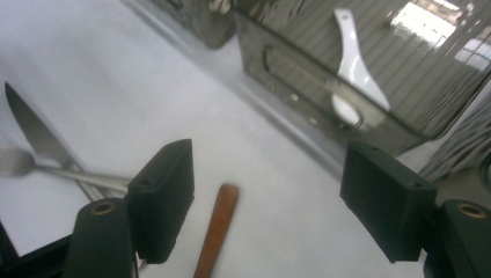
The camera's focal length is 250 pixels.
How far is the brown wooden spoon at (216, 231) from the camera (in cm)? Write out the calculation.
Physical size ≈ 1.5 cm
Edges: (207, 229), (226, 234)
Size in the image = √((226 - 207)² + (234 - 229)²) = 20 px
Depth = focal length · physical size / size in the image = 250 · 1.5 / 20 = 18.8 cm
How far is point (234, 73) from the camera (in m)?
0.24
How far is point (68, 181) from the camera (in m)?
0.22
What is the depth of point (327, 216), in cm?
19.1
